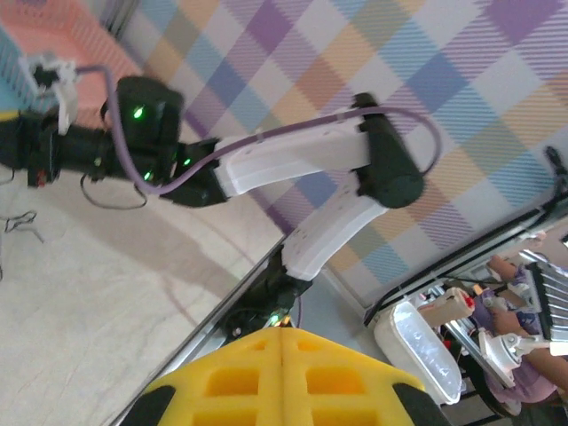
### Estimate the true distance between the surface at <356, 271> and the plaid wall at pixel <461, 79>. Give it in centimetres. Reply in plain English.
The distance of the surface at <356, 271> from the plaid wall at pixel <461, 79> is about 50.2 cm.

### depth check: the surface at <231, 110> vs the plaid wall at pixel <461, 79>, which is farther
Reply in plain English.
Seen from the camera, of the surface at <231, 110> and the plaid wall at pixel <461, 79> the further one is the surface at <231, 110>.

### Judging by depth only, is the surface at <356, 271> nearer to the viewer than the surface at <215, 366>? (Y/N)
N

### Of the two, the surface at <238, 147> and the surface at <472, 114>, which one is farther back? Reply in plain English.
Seen from the camera, of the surface at <238, 147> and the surface at <472, 114> the further one is the surface at <472, 114>.

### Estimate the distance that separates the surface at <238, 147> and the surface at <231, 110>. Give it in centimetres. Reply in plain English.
The surface at <231, 110> lies at a distance from the surface at <238, 147> of about 52.8 cm.

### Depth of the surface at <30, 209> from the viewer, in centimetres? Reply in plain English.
The surface at <30, 209> lies at roughly 49.4 cm from the camera.

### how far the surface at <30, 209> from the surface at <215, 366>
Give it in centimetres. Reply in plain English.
distance from the surface at <30, 209> to the surface at <215, 366> is roughly 54.5 cm

